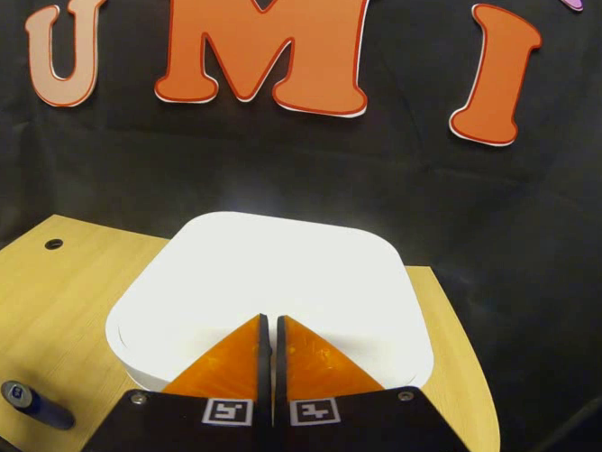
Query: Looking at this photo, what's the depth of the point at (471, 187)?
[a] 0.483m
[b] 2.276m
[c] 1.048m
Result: a
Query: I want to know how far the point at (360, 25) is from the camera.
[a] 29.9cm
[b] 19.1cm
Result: a
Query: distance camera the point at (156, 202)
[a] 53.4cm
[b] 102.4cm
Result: a
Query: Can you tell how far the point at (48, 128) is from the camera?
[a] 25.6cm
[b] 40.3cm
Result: b
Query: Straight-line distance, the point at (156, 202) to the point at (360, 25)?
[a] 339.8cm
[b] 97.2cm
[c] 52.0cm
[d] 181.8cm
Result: c
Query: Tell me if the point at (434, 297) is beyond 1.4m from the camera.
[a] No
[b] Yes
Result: a
